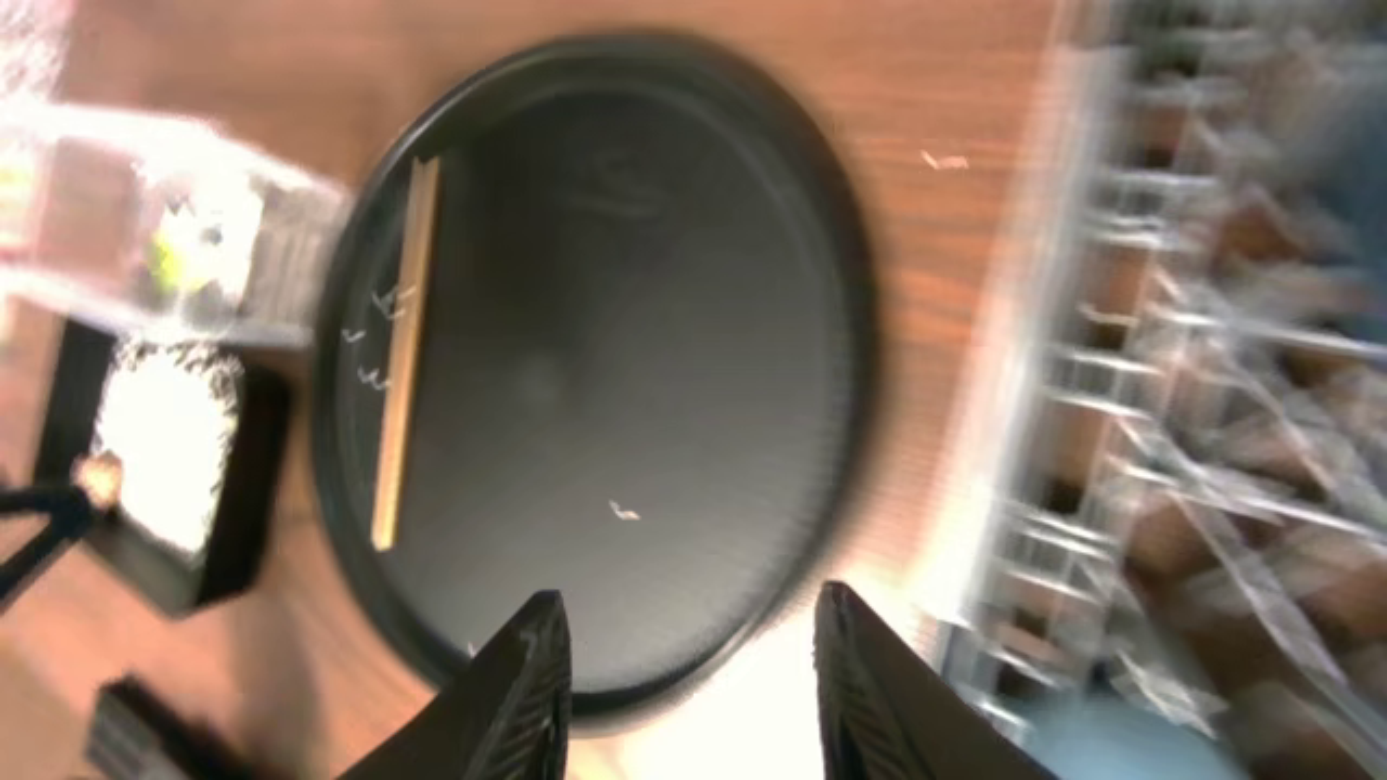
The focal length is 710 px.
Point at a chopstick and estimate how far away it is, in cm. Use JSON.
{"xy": [417, 252], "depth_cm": 43.4}
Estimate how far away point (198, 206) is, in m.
0.54
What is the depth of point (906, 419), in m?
0.30
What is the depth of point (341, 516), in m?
0.44
